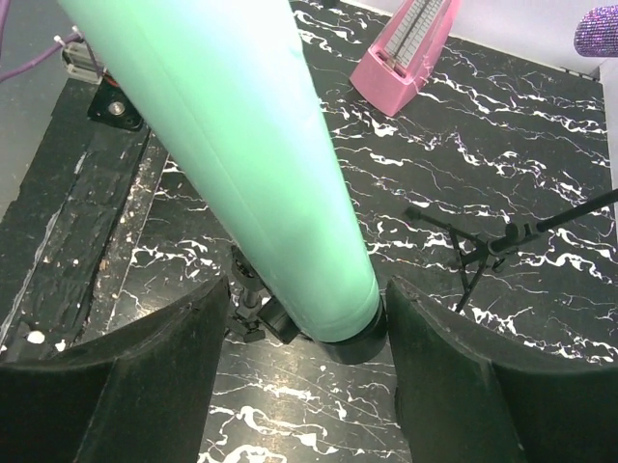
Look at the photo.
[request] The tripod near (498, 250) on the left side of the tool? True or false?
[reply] False
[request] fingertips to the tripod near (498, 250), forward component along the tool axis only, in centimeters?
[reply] 19.7 cm
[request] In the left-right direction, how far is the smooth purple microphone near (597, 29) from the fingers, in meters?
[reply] Right: 0.223 m
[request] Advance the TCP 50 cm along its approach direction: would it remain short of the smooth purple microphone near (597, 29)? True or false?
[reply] False
